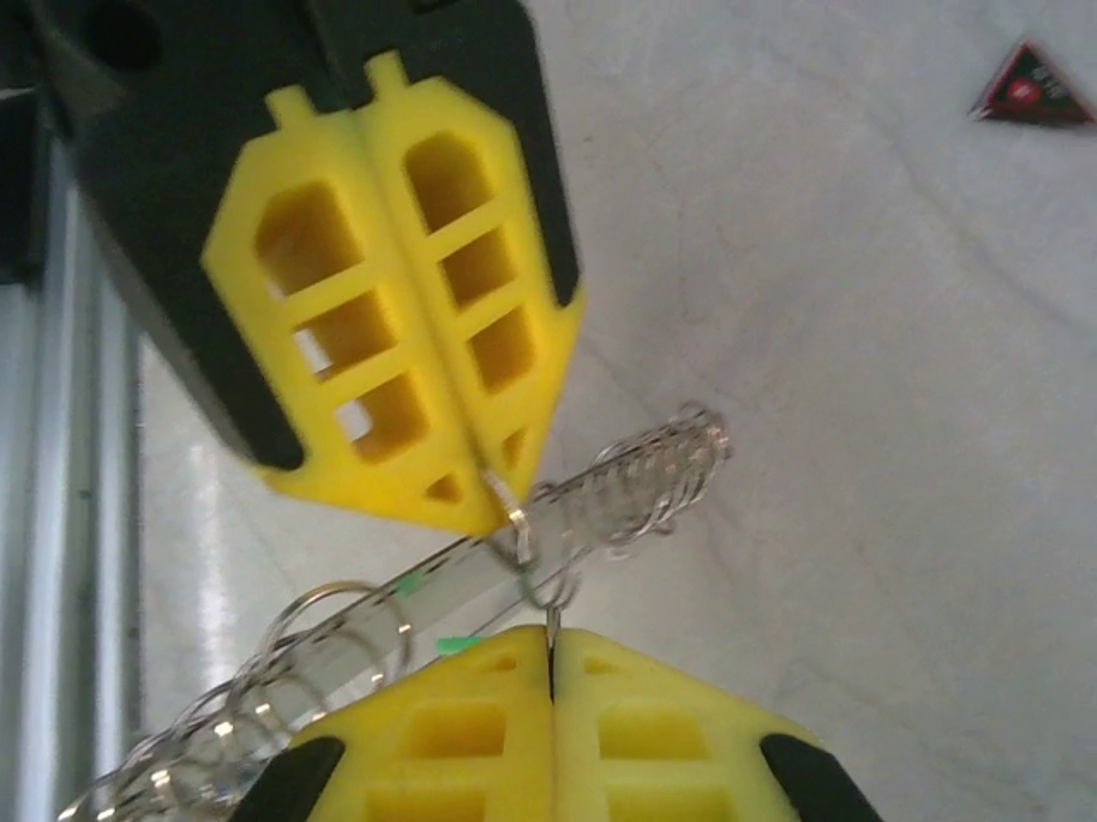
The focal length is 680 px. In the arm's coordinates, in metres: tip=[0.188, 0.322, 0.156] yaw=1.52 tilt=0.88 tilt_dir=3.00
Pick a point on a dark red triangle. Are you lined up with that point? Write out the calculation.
Dark red triangle: pixel (1031, 93)
Where the gripper would land if it went straight down: (504, 692)
Gap right in the picture ≈ 0.260 m
Gap up in the picture ≈ 0.279 m
Picture right, in the arm's axes = (cos(yaw), sin(yaw)) = (cos(1.52), sin(1.52)) = (0.051, 0.999)
Picture up, in the arm's axes = (-sin(yaw), cos(yaw)) = (-0.999, 0.051)
Move = gap right * picture right + gap up * picture up = 0.260 * (0.051, 0.999) + 0.279 * (-0.999, 0.051) = (-0.265, 0.274) m
Target = tip + move = (0.188, 0.322) + (-0.265, 0.274) = (-0.077, 0.596) m
Length of the move = sqrt((-0.265)^2 + 0.274^2) = 0.381 m
Lined up (within 0.02 m)? 0.381 >= 0.02, so no
